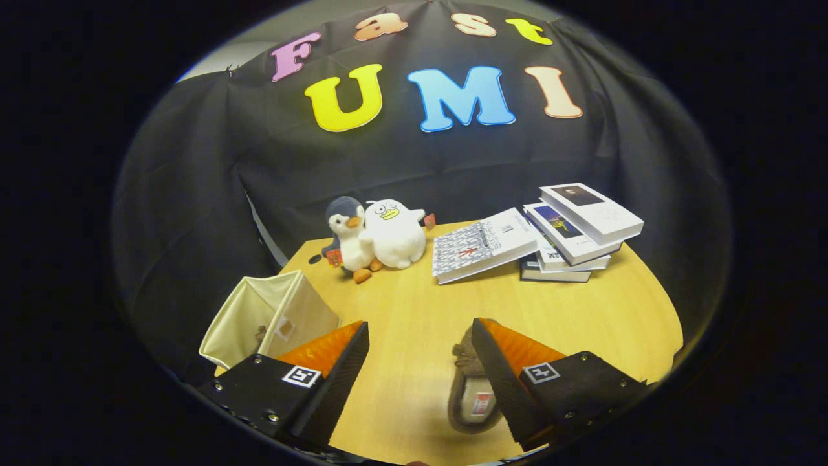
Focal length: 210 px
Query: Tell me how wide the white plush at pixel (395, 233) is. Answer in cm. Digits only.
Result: 15.8
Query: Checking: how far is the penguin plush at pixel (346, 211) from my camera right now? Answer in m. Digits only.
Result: 0.483
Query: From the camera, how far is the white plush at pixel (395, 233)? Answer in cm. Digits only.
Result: 51.2
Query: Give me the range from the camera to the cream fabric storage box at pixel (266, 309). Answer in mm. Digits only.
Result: 373
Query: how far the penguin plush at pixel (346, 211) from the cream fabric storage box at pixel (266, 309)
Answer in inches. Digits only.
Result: 13.3
